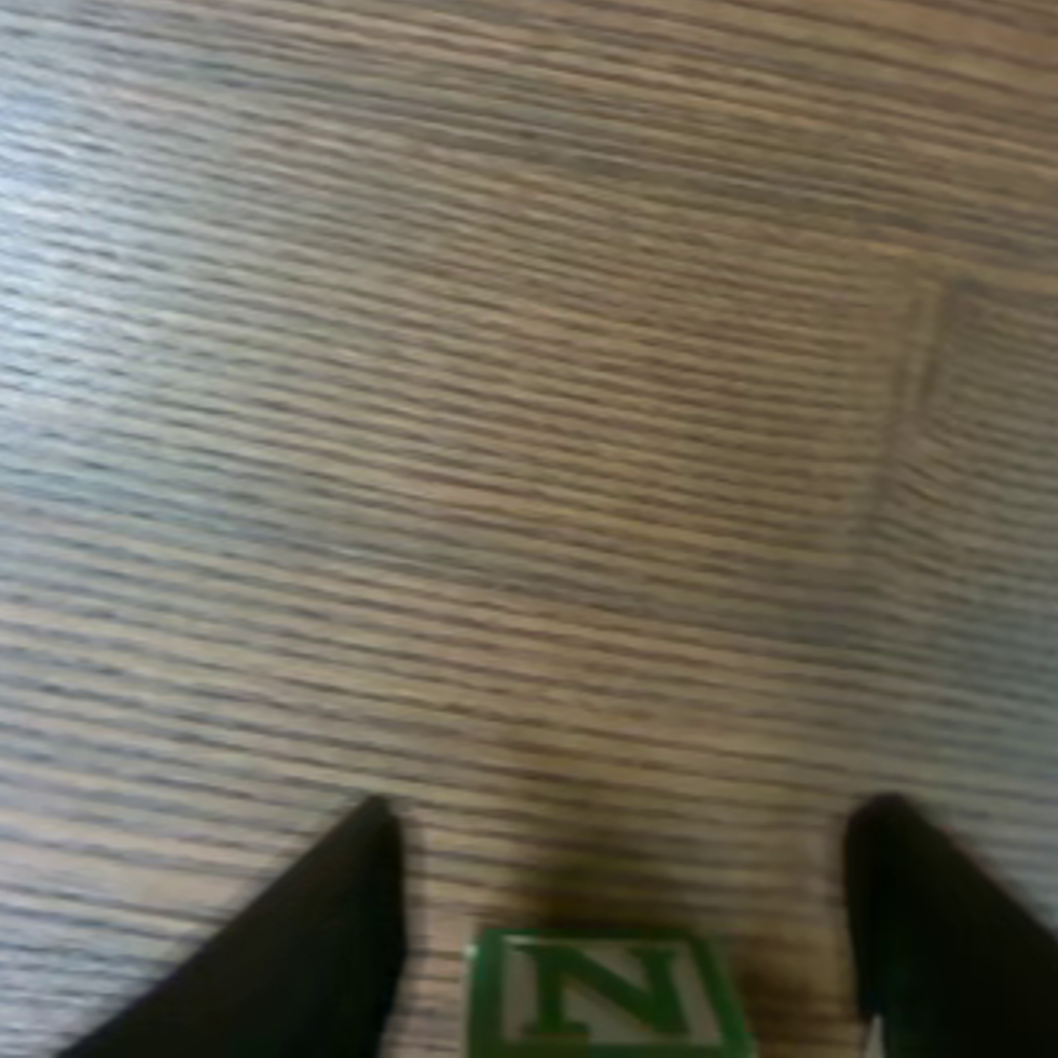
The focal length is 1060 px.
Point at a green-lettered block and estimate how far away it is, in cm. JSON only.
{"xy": [622, 994], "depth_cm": 11.2}
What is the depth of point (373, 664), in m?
0.127
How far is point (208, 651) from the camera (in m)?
0.125
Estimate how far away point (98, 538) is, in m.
0.123
